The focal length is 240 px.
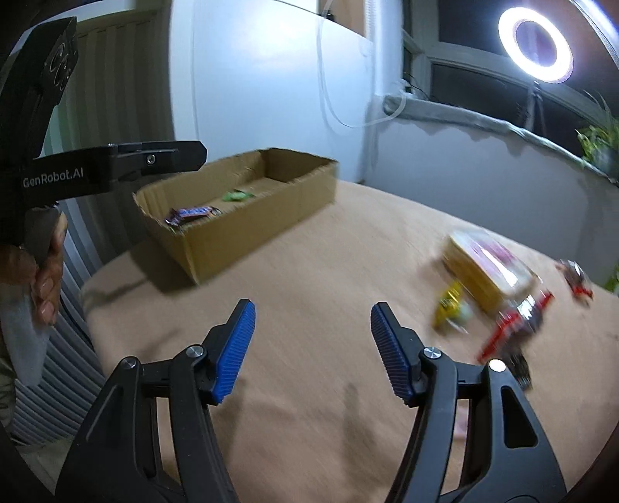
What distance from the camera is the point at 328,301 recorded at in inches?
7.83

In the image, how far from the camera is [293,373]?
5.62 inches

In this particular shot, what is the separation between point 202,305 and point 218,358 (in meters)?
0.136

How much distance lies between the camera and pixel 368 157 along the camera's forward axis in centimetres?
78.5

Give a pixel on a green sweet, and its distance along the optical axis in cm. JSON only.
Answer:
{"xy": [236, 196], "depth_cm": 36.2}

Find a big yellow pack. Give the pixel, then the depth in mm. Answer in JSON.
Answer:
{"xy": [486, 271], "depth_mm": 180}

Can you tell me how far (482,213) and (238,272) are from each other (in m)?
0.747

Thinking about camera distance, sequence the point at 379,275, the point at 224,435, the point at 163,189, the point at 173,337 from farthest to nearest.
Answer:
1. the point at 163,189
2. the point at 379,275
3. the point at 173,337
4. the point at 224,435

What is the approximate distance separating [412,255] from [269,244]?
0.164 meters

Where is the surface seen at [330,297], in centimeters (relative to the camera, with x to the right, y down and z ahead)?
(1.8, 4.5, 20.3)

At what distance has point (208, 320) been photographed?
0.177 metres

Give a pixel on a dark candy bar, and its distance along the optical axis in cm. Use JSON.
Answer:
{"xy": [192, 214], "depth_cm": 27.6}

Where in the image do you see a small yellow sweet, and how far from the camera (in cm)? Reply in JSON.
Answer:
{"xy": [449, 306], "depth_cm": 16.9}

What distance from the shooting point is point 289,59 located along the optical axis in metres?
0.376

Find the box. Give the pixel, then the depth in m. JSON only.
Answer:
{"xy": [248, 217], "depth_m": 0.226}

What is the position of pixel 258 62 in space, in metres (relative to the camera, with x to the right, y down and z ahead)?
(-0.093, -0.329, 0.329)

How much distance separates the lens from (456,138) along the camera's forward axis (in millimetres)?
578

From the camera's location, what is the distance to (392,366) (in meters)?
0.078

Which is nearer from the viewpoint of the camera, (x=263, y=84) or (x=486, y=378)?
(x=486, y=378)

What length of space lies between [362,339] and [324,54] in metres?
0.595

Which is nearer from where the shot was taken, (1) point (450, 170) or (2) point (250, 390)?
(2) point (250, 390)

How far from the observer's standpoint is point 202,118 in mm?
301

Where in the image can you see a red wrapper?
(511, 329)
